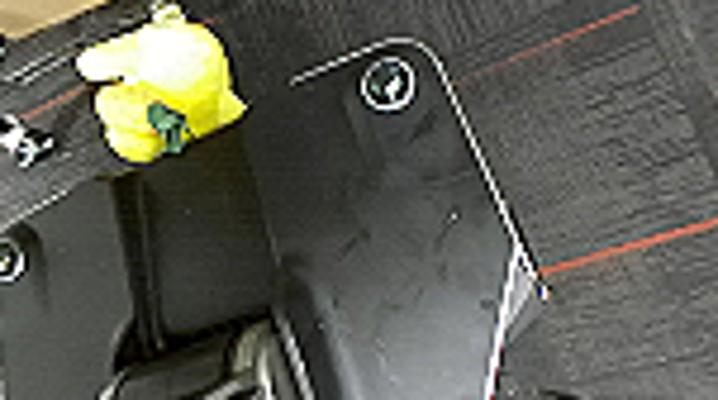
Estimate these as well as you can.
how far the spot at pixel x=630, y=188 from the floor at x=625, y=150
Report lengths in cm. Format: JSON
=> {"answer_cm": 5.8}
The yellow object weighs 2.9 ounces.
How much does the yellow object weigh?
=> 2.9 ounces
How much distance separates the camera from the spot at pixel x=45, y=264? Report lengths in cm. Format: JSON
=> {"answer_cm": 51.5}
Which one is less deep in the scene, the floor at x=625, y=150 or the spot at pixel x=59, y=254? Format: JSON
=> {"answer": "spot at pixel x=59, y=254"}
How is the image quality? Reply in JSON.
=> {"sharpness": "blurry", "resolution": "low", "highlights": "overexposed in places"}
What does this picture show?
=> A bright yellow object with a dark green patch sits near dark panels with round, white-ringed marks, over a dark textured surface with orange-red lines.
